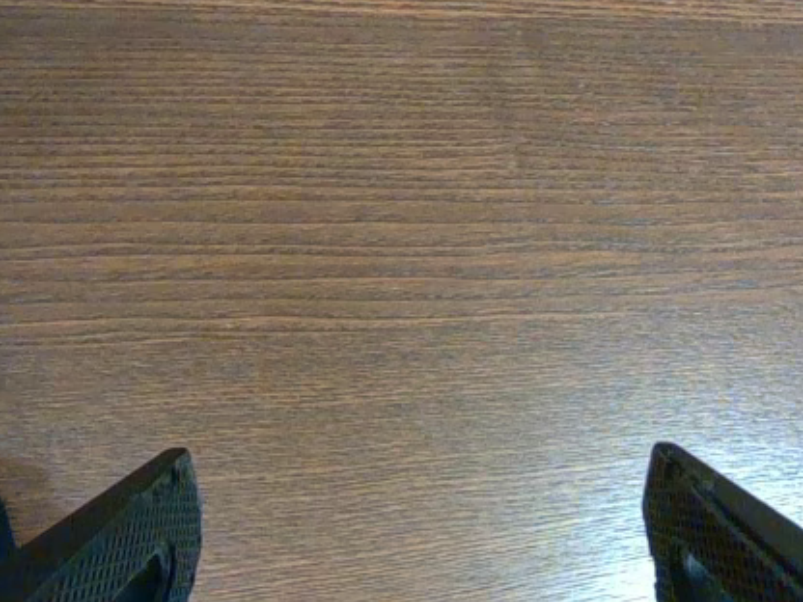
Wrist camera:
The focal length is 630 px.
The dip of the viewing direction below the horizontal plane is 82°.
